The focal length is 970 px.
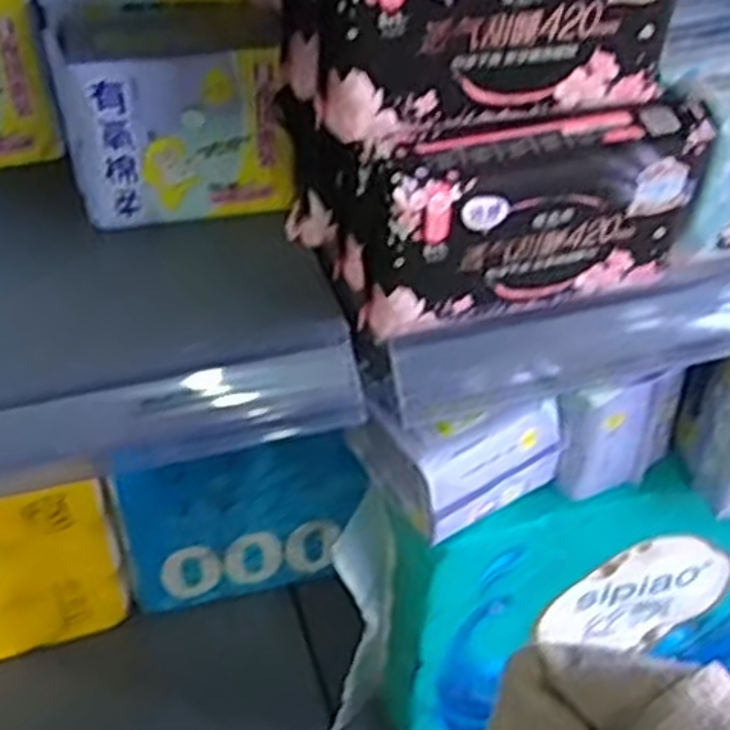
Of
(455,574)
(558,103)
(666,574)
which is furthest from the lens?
(666,574)

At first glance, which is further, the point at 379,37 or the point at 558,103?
the point at 558,103

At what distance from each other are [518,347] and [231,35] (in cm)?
23.6

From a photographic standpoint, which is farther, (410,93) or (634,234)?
(634,234)

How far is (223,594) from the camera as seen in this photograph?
924 mm

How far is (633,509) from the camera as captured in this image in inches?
27.38

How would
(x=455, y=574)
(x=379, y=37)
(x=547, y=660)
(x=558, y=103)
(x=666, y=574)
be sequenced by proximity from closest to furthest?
(x=379, y=37), (x=558, y=103), (x=547, y=660), (x=455, y=574), (x=666, y=574)

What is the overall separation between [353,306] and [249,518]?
0.41 meters

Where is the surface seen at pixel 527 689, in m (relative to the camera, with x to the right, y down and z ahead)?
(0.087, 0.174, 0.516)

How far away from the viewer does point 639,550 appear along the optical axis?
732 mm

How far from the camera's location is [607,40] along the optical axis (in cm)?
45.1

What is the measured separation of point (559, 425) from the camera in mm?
629

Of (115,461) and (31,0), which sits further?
(31,0)

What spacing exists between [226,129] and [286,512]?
441mm

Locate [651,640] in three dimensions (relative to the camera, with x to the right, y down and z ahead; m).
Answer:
(0.245, 0.236, 0.827)

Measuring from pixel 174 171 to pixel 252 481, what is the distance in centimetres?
36.5

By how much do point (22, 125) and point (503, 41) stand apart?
313 mm

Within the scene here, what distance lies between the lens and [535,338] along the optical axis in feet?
1.83

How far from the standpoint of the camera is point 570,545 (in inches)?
27.64

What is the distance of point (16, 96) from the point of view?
0.58 m

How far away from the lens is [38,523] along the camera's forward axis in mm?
794

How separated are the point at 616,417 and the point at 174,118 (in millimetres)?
329

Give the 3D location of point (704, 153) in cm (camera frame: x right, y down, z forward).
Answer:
(16.6, -10.3, 48.0)
